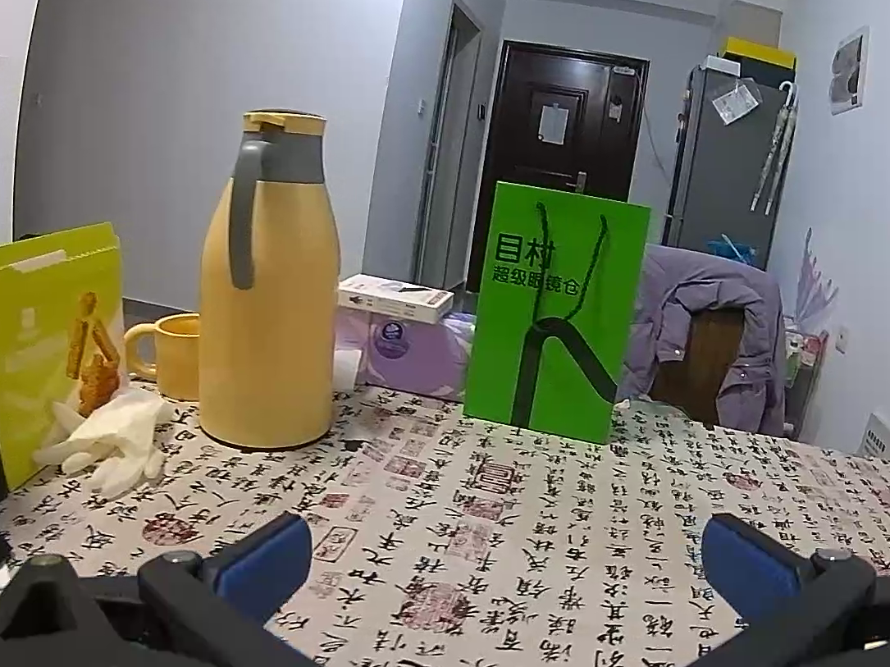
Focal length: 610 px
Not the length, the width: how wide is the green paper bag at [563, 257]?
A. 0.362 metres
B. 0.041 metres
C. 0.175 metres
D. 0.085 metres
C.
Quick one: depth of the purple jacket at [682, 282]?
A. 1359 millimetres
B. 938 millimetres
A.
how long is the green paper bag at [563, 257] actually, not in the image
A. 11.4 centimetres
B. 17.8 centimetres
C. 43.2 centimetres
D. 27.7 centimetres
D.
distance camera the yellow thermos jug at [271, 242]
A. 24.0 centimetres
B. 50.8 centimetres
B.
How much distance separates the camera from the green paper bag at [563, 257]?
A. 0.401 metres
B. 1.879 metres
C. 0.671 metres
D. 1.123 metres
C.
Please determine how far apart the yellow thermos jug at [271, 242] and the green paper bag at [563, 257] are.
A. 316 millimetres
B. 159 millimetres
A.
